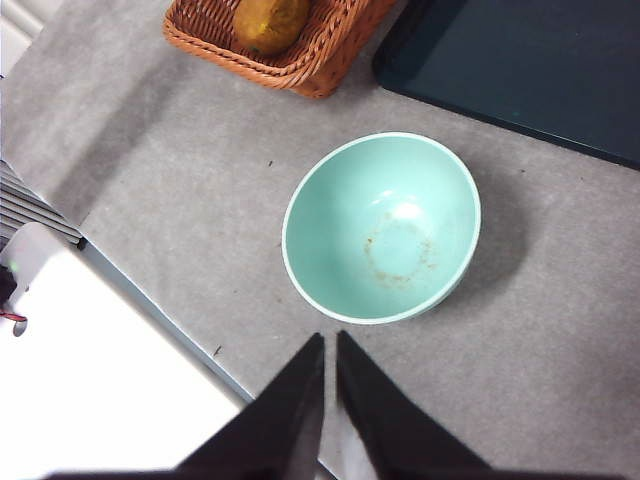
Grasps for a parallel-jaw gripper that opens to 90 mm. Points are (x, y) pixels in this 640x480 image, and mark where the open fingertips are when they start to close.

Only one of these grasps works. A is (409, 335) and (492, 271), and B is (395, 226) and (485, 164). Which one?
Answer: B

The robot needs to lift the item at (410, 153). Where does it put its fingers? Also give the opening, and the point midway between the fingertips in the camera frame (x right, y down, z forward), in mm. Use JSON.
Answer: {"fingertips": [[383, 249], [473, 348]], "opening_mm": 76, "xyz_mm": [55, 32, 254]}

